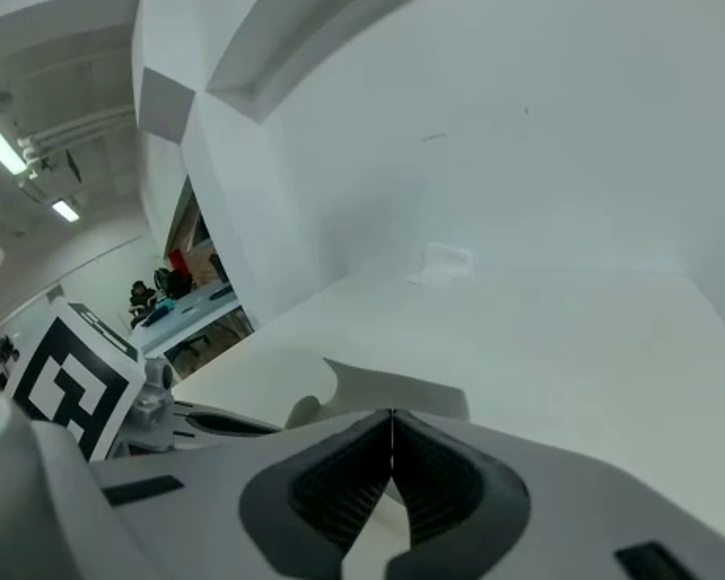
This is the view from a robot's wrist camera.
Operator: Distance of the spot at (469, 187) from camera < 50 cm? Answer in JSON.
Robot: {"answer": true}
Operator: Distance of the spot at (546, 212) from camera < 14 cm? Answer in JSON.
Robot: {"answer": false}
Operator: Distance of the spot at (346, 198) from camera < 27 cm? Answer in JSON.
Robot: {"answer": false}
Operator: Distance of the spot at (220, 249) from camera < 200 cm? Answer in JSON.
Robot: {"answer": true}
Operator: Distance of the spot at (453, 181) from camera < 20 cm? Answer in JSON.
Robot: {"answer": false}
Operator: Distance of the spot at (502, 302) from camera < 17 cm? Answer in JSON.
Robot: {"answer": false}
